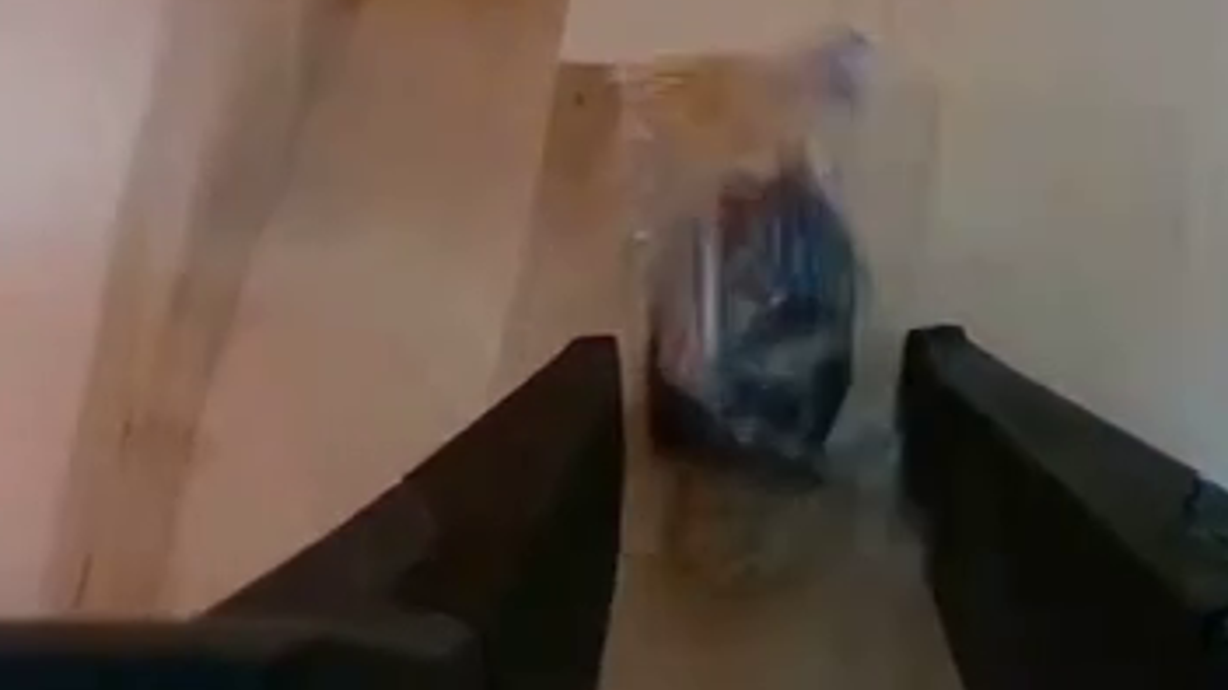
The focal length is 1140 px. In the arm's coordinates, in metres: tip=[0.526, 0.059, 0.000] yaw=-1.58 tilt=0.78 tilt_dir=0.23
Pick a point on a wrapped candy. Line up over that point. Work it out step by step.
Wrapped candy: at (739, 418)
Going straight down, the gripper lands at: (769, 384)
Error right in the image ≈ -0.003 m
Error up in the image ≈ -0.004 m
Image right, in the arm's axes = (cos(yaw), sin(yaw)) = (cos(-1.58), sin(-1.58)) = (-0.009, -1.000)
Image up, in the arm's axes = (-sin(yaw), cos(yaw)) = (1.000, -0.009)
Move = error right * image right + error up * image up = -0.003 * (-0.009, -1.000) + (-0.004) * (1.000, -0.009) = (-0.004, 0.003) m
New position = tip + move = (0.526, 0.059) + (-0.004, 0.003) = (0.522, 0.062) m
Distance to move = sqrt((-0.004)^2 + 0.003^2) = 0.005 m
Lined up before moving (within 0.02 m)? 0.005 < 0.02, so yes
